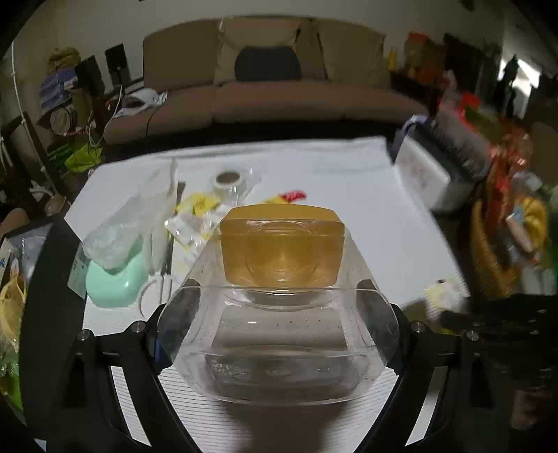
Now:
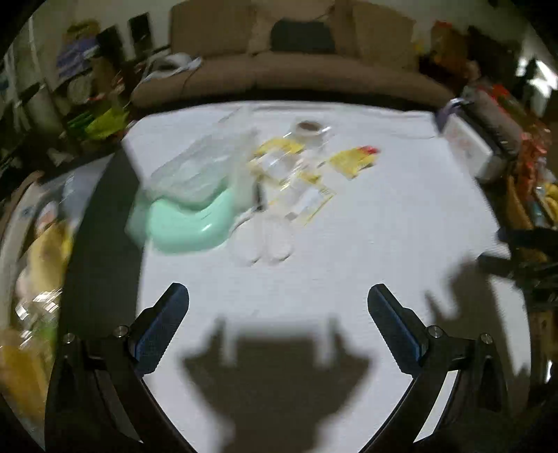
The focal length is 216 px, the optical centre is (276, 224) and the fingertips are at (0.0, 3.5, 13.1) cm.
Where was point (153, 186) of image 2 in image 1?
[85, 249]
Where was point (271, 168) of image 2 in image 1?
[178, 230]
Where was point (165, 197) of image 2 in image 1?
[93, 260]
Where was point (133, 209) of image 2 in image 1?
[74, 265]
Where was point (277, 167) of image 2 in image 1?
[184, 230]
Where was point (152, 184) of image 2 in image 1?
[84, 247]
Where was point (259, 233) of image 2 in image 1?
[161, 296]
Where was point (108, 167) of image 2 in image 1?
[52, 231]
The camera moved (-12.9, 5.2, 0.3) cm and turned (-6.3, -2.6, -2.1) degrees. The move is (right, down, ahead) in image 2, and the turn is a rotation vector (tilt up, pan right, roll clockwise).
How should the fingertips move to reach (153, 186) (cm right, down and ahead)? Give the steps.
Same point in image 1: (85, 249)
Lens distortion: too large to triangulate
Depth by eye ≈ 25.3 cm
Right of the camera ≈ -16.5 cm
Down from the camera ≈ -5.2 cm
Offset = (right, down, depth) - fingertips = (-16.5, -5.2, 25.3) - (0.0, 3.5, 13.1) = (-16.5, -8.7, 12.2) cm
Is that point where the fingertips would close? no
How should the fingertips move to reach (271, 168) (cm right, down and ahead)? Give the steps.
Same point in image 1: (178, 230)
Lens distortion: too large to triangulate
Depth by eye ≈ 31.6 cm
Right of the camera ≈ -0.7 cm
Down from the camera ≈ -8.5 cm
Offset = (right, down, depth) - fingertips = (-0.7, -8.5, 31.6) - (0.0, 3.5, 13.1) = (-0.7, -12.0, 18.5) cm
Is that point where the fingertips would close? no
